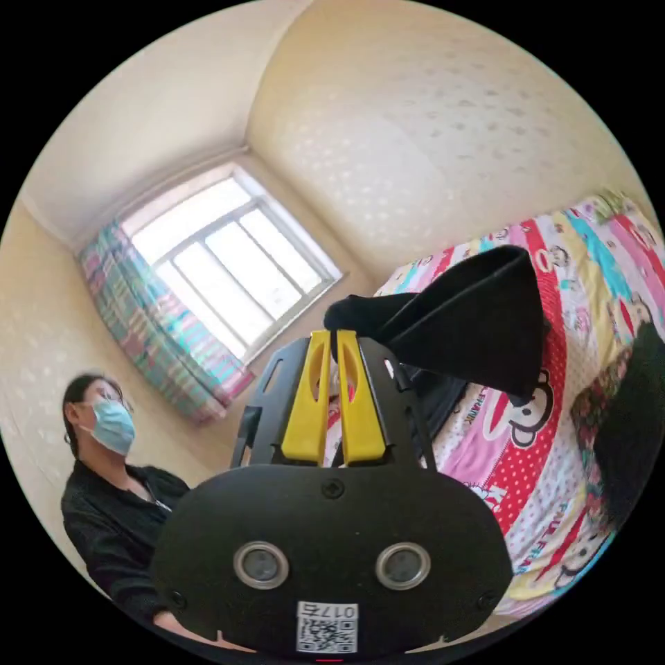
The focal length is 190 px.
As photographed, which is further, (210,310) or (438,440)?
(210,310)

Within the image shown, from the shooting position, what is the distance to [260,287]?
7.116ft

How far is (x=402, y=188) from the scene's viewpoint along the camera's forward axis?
54.08 inches

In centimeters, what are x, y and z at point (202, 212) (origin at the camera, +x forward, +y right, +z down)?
(184.7, -167.6, -160.6)

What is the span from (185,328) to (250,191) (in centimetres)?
205.1

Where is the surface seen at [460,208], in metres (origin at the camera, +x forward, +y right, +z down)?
(1.174, 1.039, -1.057)

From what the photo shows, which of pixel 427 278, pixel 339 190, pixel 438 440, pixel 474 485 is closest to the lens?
pixel 474 485

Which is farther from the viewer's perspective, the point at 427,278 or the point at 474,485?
the point at 427,278

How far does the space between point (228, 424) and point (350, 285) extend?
7.007ft

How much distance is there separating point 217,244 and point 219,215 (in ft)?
1.46

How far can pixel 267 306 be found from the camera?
2195 millimetres

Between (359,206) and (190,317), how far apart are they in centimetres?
202.2

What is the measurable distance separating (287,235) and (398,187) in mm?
1511

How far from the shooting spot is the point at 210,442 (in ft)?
5.25

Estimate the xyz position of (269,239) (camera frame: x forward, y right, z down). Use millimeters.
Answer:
(2252, -829, -1271)

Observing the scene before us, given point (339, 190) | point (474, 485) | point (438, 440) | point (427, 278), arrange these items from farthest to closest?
point (339, 190), point (427, 278), point (438, 440), point (474, 485)

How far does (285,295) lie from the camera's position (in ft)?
7.56

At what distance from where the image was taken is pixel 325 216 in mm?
2193

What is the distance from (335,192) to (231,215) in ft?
4.39

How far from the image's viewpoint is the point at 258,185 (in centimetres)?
196.7

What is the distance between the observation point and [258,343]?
6.616ft

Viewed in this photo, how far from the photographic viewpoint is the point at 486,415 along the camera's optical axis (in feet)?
1.35
